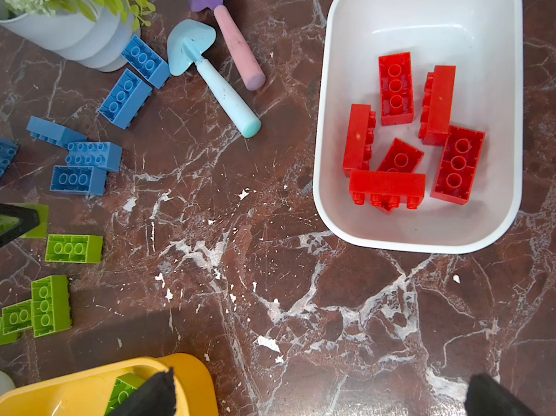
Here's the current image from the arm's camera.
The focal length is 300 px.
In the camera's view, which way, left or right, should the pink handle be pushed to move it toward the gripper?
Right
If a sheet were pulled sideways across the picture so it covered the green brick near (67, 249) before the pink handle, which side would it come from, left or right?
Left
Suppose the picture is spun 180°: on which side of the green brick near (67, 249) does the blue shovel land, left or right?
Left
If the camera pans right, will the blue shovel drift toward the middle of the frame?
No
